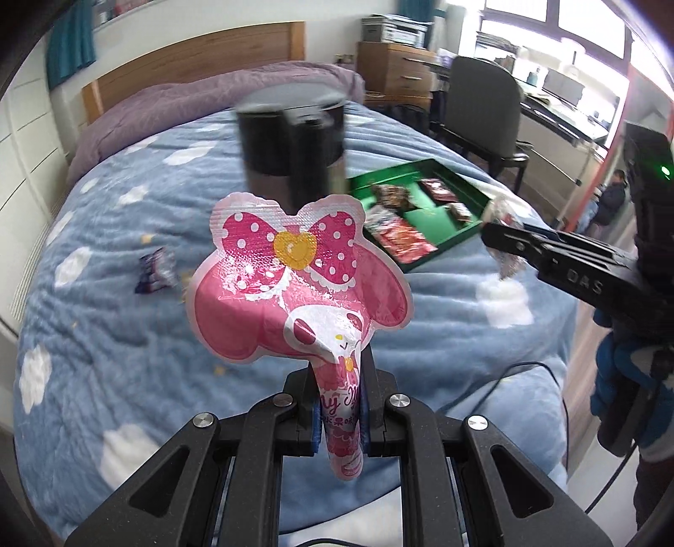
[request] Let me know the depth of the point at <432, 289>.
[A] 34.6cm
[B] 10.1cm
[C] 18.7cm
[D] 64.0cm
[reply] [A] 34.6cm
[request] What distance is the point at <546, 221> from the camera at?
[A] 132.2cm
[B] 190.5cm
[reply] [A] 132.2cm
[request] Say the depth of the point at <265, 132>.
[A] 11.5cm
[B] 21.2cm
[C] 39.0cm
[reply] [B] 21.2cm
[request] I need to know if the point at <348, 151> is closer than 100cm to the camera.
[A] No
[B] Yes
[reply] [B] Yes
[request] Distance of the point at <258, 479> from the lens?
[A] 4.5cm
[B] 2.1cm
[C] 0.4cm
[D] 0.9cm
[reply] [A] 4.5cm
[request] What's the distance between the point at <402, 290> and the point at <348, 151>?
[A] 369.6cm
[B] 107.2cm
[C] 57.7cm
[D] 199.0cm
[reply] [C] 57.7cm
